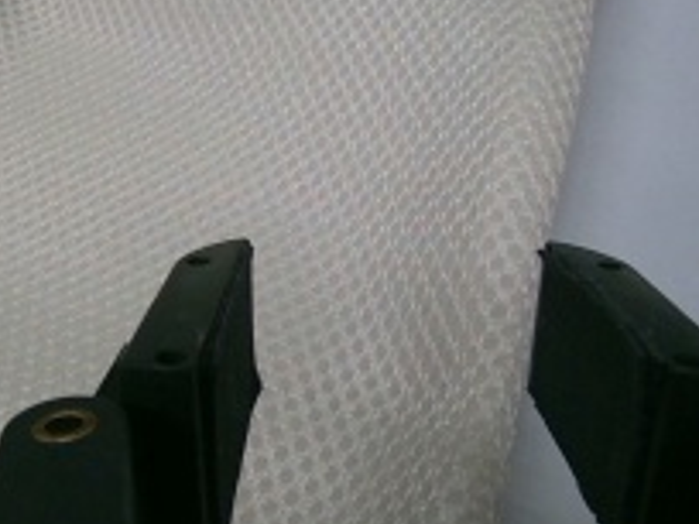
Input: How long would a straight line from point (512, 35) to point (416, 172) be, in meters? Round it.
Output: Approx. 0.04 meters
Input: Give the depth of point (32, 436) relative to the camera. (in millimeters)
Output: Approx. 67 millimeters
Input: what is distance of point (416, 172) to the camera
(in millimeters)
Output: Approx. 165 millimeters
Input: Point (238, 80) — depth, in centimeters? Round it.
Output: Approx. 19 centimeters
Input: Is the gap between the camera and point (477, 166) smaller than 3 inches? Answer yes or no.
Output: No
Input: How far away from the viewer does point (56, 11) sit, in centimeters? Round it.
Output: Approx. 21 centimeters
